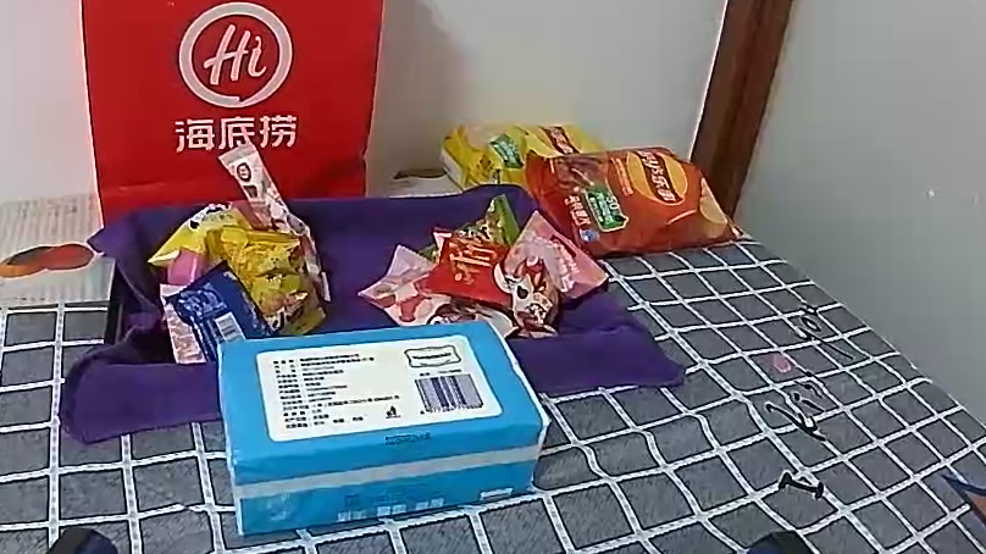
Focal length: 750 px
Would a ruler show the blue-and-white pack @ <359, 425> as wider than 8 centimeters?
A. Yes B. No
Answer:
A
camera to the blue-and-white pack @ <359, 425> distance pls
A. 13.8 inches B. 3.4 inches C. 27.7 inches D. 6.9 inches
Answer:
A
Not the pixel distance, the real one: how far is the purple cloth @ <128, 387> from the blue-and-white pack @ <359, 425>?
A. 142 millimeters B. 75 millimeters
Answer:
A
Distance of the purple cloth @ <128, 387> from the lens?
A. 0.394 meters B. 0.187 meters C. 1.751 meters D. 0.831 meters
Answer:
A
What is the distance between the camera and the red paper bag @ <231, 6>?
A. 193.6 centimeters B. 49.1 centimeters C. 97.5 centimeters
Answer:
B
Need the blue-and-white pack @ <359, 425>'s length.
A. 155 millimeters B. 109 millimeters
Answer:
A
